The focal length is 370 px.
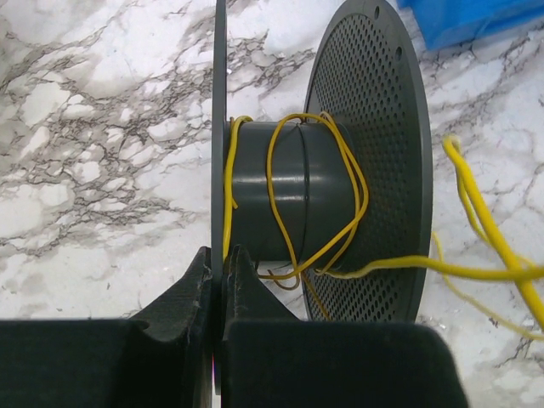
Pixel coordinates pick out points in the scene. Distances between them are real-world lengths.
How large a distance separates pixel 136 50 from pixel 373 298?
354 millimetres

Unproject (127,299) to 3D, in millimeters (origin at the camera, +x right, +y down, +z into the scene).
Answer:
(-137, 91, 338)

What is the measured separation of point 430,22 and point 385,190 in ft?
0.814

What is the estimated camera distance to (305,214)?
163 millimetres

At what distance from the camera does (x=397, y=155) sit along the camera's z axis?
13.3cm

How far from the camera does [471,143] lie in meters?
0.340

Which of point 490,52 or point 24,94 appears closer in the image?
point 490,52

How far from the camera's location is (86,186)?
0.358 m

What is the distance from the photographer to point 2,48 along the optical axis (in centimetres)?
38.8

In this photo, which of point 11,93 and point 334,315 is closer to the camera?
point 334,315

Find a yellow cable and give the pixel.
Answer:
[491, 272]

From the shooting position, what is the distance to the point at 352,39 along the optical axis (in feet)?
0.551

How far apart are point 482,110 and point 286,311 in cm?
33.8

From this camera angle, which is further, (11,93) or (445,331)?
(11,93)

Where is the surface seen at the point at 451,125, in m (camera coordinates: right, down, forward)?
(0.161, -0.071, 0.343)

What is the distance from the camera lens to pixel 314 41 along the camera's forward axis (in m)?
0.364

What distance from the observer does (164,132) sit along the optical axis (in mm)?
360

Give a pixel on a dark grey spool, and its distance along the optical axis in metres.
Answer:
(288,191), 0.162 metres

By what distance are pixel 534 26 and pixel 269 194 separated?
1.124 ft
